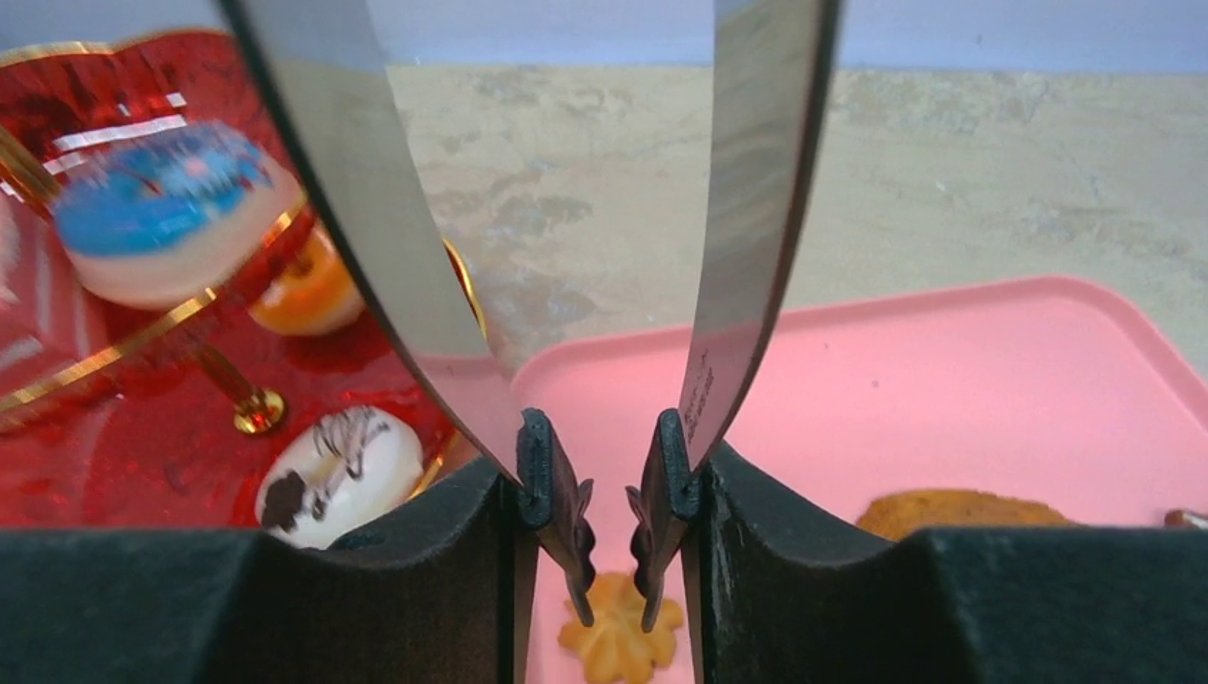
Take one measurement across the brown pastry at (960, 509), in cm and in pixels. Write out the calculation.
Real span: about 7.1 cm
Endpoints: (859, 518), (1042, 503)
Apparent span = sqrt((1042 - 859)^2 + (518 - 503)^2) = 184 px
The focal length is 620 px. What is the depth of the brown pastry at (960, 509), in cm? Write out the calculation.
Distance = focal length * real span / apparent span = 620 * 7.1 / 184 = 23.9 cm
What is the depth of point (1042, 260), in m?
0.336
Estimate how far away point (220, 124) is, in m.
0.202
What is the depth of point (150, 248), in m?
0.176
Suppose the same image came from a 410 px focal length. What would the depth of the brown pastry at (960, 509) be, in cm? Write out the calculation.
Distance = focal length * real span / apparent span = 410 * 7.1 / 184 = 15.8 cm
